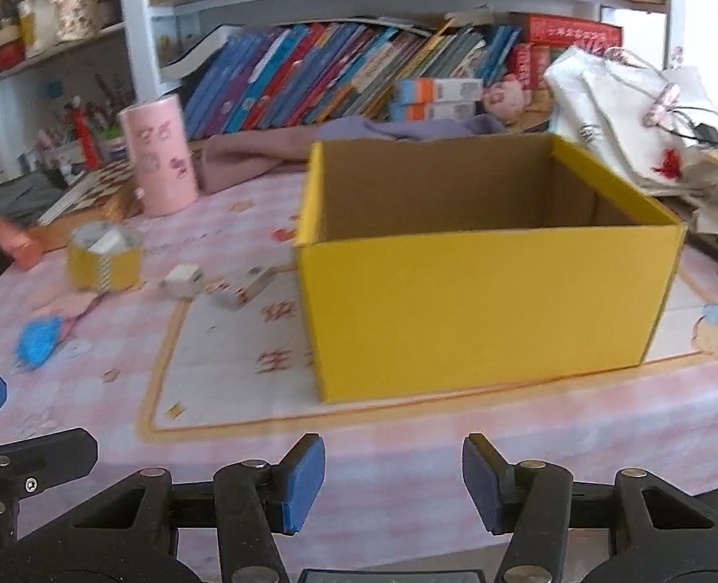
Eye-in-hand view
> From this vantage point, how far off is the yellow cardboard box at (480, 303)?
10.0 in.
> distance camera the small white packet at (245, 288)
16.4 in.
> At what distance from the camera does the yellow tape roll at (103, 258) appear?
16.0 in.
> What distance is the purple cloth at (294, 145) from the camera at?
26.3 in.
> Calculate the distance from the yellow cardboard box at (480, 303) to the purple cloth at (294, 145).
19.7 in.
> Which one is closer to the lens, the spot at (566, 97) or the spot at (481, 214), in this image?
The spot at (481, 214).
